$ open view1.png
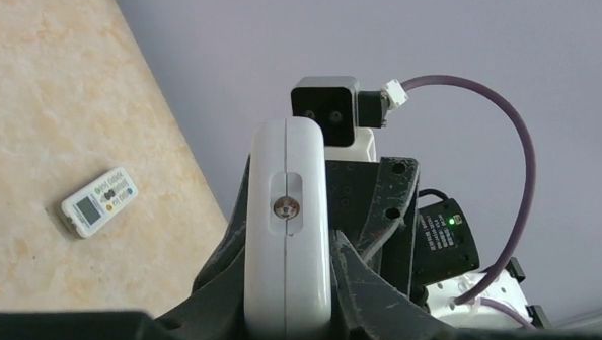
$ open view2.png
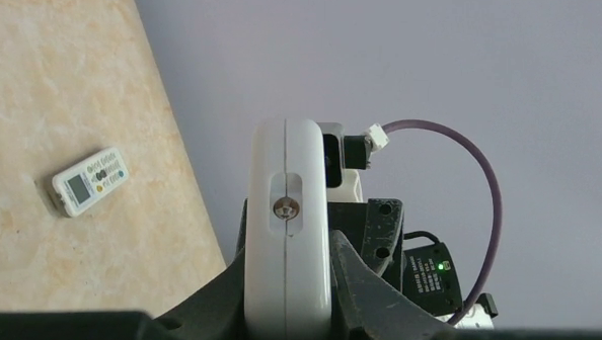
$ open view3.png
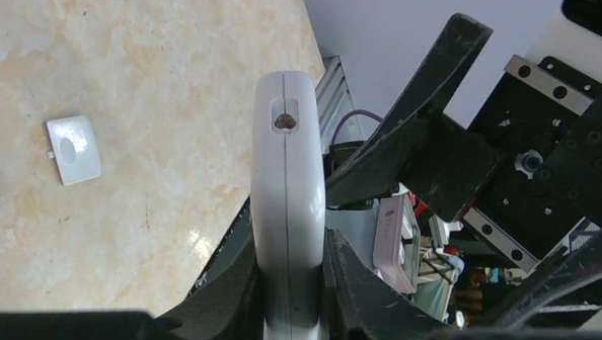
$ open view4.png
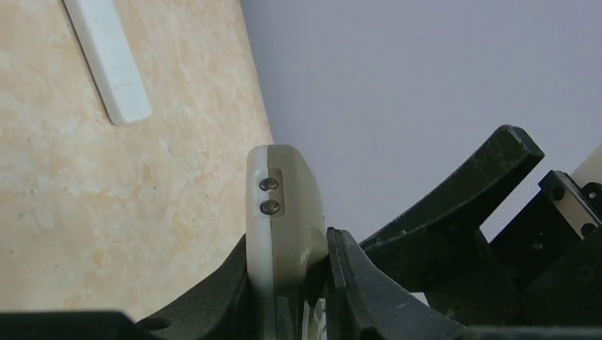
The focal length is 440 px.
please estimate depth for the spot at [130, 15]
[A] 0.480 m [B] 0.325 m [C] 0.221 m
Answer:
A
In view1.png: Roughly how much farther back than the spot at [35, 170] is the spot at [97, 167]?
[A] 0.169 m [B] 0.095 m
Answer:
B
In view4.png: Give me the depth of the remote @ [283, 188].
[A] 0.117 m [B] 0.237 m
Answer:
A
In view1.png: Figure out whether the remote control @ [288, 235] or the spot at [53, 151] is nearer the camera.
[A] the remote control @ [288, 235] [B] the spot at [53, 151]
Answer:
A
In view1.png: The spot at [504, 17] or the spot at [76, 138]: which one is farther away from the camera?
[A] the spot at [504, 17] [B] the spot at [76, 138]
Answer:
A
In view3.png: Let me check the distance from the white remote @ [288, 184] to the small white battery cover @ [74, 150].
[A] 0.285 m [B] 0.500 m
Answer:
A
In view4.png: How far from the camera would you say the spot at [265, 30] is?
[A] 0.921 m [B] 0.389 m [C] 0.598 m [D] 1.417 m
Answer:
A
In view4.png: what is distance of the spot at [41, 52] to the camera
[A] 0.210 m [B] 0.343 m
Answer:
B
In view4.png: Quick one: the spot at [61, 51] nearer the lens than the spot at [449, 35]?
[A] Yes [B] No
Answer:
A
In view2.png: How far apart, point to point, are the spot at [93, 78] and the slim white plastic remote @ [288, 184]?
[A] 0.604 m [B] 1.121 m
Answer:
A
